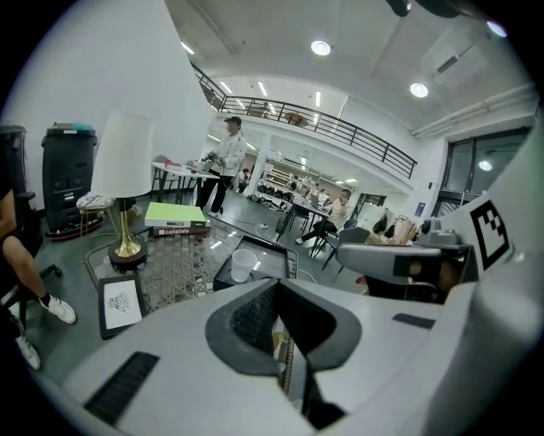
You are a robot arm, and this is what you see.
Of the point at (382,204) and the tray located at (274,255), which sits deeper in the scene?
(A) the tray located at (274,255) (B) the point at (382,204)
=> B
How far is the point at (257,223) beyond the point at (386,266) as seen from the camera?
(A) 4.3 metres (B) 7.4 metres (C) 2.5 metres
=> C
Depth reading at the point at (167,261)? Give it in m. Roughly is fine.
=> 0.3 metres
